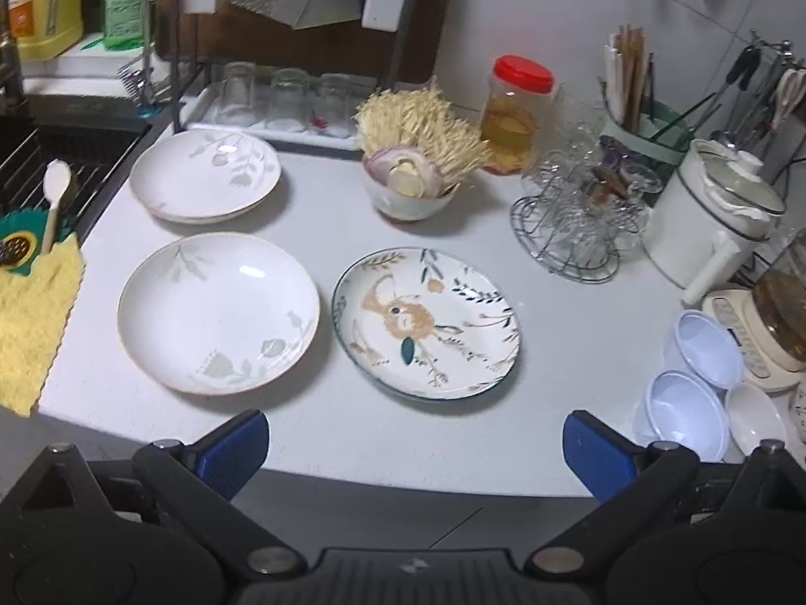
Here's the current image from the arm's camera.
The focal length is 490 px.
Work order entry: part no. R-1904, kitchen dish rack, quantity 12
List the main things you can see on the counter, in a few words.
Plates, bowls, glasses, a jar, utensils, a kettle-like pot

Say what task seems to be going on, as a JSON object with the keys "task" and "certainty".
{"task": "handling or arranging dishes on a kitchen counter", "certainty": "low"}

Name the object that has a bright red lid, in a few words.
A clear jar of amber-coloured contents

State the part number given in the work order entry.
The part number in the work order entry is R-1904.

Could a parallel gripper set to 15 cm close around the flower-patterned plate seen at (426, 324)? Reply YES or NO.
NO.

